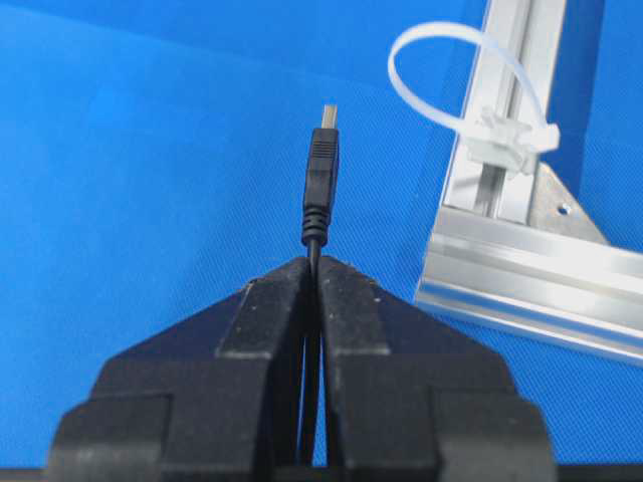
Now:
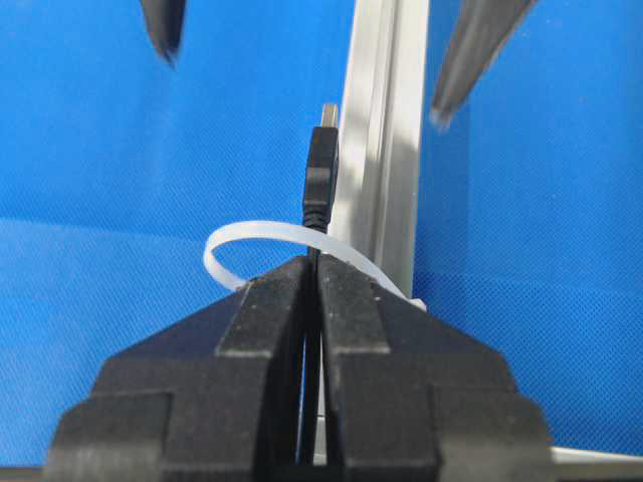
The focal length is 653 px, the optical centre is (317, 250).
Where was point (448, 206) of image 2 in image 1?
[577, 77]
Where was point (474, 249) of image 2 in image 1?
[596, 115]
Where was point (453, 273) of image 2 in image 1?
[575, 132]
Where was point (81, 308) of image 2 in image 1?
[253, 123]
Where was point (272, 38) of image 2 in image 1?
out of view
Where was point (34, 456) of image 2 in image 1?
[212, 227]
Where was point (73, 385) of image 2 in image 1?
[245, 179]
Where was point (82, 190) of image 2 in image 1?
[258, 30]
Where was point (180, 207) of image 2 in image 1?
[340, 53]
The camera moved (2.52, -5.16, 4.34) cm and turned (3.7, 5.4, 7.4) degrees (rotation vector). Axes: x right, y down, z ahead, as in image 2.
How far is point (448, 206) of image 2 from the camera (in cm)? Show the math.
Same point in image 1: (577, 77)
Lens distortion: small
Without the rotation = (577, 77) rotated by (-3.7, -5.4, -7.4) degrees = (484, 99)
Parallax in y = 99 - 206 = -107 px
Pixels from centre = 99 - 250 = -151 px
Depth = (focal length × move down - pixels from centre × move ahead) / parallax = (653 × (-5.16) - (-151) × 4.34) / (-107) = (-3369.48 - (-655.34)) / (-107) = -2714.14 / (-107) = 25.4 cm
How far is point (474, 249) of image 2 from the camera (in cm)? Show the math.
Same point in image 1: (596, 115)
Lens distortion: small
Without the rotation = (596, 115) rotated by (-3.7, -5.4, -7.4) degrees = (507, 133)
Parallax in y = 133 - 249 = -116 px
Pixels from centre = 133 - 250 = -117 px
Depth = (focal length × move down - pixels from centre × move ahead) / parallax = (653 × (-5.16) - (-117) × 4.34) / (-116) = (-3369.48 - (-507.78)) / (-116) = -2861.7 / (-116) = 24.7 cm
